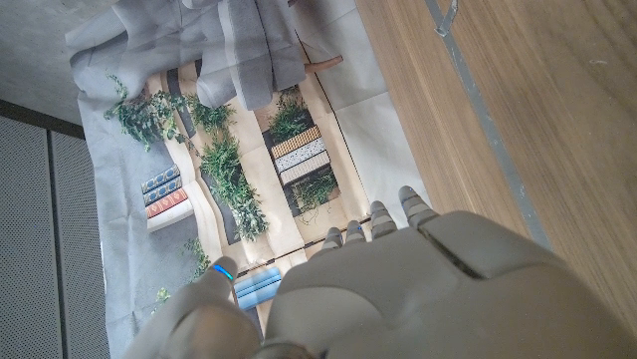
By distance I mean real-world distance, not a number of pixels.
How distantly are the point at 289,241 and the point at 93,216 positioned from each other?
3.835ft

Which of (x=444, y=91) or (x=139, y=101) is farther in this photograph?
(x=139, y=101)

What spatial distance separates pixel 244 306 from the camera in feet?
1.728

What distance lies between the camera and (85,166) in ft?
3.650

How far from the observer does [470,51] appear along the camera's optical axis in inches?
8.46

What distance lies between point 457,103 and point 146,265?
2.378 ft

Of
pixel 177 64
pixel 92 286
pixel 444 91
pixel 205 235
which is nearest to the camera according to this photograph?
pixel 444 91

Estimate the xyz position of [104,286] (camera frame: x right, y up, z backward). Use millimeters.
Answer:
(-556, -228, -569)

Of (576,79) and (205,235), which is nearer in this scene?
(576,79)

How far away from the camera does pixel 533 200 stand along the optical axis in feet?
0.638

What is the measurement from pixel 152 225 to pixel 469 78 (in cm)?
73.9

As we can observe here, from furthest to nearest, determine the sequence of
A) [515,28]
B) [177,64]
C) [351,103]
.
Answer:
[177,64] → [351,103] → [515,28]

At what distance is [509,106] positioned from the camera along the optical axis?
0.623ft

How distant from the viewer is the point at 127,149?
63.8 centimetres

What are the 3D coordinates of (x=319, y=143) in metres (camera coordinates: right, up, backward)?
(0.001, 0.102, -0.517)

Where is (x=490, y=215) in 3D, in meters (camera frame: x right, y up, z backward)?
(0.208, -0.028, -0.269)

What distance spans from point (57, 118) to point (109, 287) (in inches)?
44.32

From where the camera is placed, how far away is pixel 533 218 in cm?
20.1

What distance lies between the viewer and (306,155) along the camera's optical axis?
0.520 meters

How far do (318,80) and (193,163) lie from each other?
0.372 metres

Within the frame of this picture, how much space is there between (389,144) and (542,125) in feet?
1.107

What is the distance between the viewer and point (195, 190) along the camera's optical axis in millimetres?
573

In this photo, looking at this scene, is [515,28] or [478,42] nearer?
[515,28]
